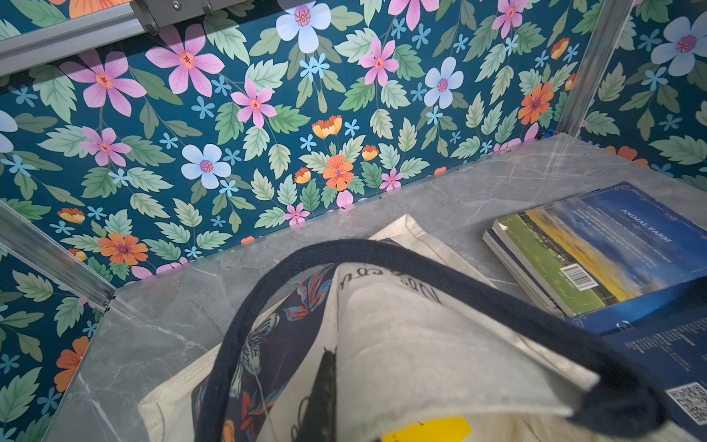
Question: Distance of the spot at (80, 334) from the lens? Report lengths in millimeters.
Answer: Approx. 510 mm.

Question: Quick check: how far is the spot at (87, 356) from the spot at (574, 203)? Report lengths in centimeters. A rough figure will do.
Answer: Approx. 85 cm.

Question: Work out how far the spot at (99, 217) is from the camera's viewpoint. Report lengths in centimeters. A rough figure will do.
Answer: Approx. 48 cm.

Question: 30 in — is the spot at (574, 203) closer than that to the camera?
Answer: Yes.

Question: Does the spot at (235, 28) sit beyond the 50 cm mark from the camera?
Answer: No.

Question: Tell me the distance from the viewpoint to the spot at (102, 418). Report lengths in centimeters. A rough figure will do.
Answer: Approx. 36 cm.

